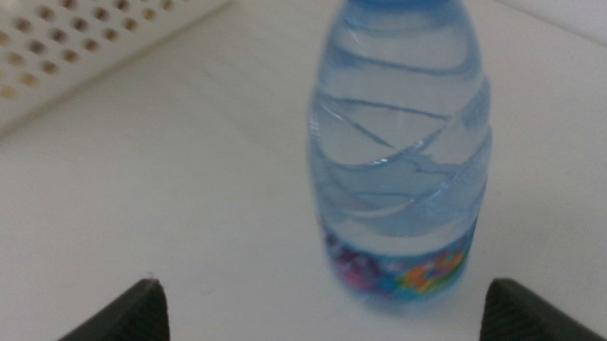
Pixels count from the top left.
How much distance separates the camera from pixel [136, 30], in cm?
approximately 37.0 centimeters
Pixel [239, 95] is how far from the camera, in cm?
approximately 35.2 centimeters
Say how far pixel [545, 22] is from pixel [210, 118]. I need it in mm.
approximately 242 millimeters
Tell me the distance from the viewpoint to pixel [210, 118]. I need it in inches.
approximately 13.3 inches
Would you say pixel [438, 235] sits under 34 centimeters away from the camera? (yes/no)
yes
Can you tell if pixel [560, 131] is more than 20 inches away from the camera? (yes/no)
no
